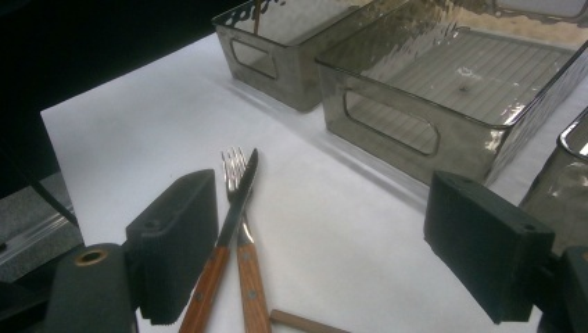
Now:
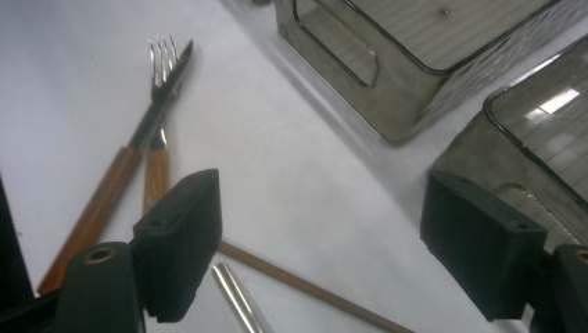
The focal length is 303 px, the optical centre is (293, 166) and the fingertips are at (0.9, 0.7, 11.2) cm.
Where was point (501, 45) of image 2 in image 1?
[541, 100]
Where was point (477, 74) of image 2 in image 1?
[525, 128]
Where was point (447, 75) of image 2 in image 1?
[510, 129]
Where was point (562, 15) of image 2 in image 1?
[576, 71]
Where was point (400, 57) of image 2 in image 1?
[461, 122]
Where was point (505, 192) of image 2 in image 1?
out of view
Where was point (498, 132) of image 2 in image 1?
[580, 162]
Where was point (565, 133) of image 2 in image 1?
out of view
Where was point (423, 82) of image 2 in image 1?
[490, 138]
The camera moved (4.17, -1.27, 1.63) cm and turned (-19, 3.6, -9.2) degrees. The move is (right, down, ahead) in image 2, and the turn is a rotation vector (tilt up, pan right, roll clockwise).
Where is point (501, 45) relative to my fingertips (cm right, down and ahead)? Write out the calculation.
In image 1: (541, 100)
Lens distortion: small
Without the rotation = (541, 100) rotated by (19, -3.6, 9.2) degrees = (552, 34)
Parallax in x = 552 - 501 = 51 px
Pixels from centre = 552 - 293 = 259 px
Depth = (focal length · move right - pixels from centre · move ahead) / parallax = (303 · 4.17 - 259 · 1.63) / 51 = (1263.51 - 422.17) / 51 = 841.34 / 51 = 16.5 cm
Right of the camera ≈ 11.5 cm
Down from the camera ≈ -6.7 cm
Offset = (right, down, depth) - fingertips = (11.5, -6.7, 16.5) - (0.9, 0.7, 11.2) = (10.6, -7.4, 5.3) cm
Between the fingers? no
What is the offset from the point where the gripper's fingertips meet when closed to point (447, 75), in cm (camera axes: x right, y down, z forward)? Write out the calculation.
In image 1: (510, 129)
Lens distortion: small
Without the rotation = (510, 129) rotated by (19, -3.6, 9.2) degrees = (509, 60)
Parallax in x = 509 - 447 = 62 px
Pixels from centre = 509 - 293 = 216 px
Depth = (focal length · move right - pixels from centre · move ahead) / parallax = (303 · 4.17 - 216 · 1.63) / 62 = (1263.51 - 352.08) / 62 = 911.43 / 62 = 14.7 cm
Right of the camera = (x - centre x) · depth / focal length = (447 - 293) · 14.7 / 303 = 7.5 cm
Down from the camera = (y - centre y) · depth / focal length = (75 - 166) · 14.7 / 303 = -4.4 cm
Offset = (right, down, depth) - fingertips = (7.5, -4.4, 14.7) - (0.9, 0.7, 11.2) = (6.6, -5.1, 3.5) cm
Between the fingers? no
